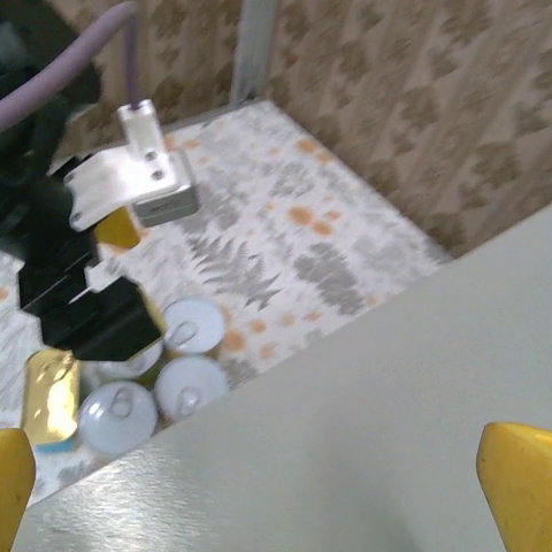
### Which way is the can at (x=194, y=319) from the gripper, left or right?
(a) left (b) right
a

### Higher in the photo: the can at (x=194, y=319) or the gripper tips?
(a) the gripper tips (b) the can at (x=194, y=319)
b

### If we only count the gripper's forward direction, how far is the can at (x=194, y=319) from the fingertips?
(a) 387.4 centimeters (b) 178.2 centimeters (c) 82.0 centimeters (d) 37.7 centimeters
d

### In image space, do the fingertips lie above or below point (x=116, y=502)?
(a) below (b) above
b

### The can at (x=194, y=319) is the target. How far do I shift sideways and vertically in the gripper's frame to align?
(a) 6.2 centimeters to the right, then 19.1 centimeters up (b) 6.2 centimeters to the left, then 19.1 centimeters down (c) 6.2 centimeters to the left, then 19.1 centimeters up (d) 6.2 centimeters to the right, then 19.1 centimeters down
b

